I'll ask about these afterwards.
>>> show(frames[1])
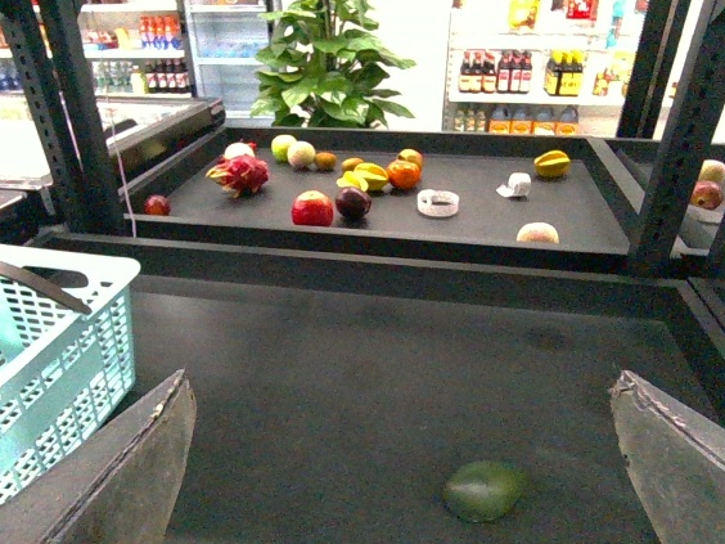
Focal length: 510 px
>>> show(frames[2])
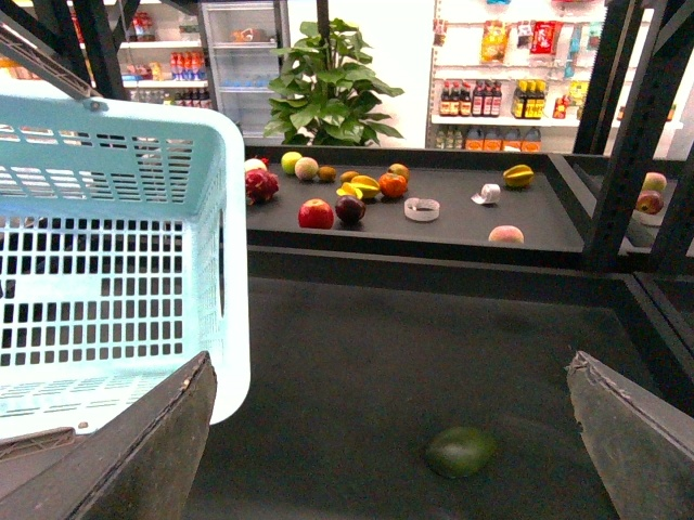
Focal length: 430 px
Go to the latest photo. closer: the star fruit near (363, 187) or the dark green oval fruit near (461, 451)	the dark green oval fruit
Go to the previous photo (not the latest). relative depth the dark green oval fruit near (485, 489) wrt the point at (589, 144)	-0.911 m
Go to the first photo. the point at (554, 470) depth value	0.606 m
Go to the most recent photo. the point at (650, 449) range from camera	0.075 m
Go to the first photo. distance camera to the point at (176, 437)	0.089 m
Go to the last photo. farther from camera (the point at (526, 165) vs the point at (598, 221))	the point at (526, 165)
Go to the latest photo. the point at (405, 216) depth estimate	1.218 m
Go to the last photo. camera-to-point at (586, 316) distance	0.819 m
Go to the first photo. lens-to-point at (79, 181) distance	0.973 m
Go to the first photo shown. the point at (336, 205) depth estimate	1.194 m
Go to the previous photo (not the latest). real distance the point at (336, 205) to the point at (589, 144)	0.772 m
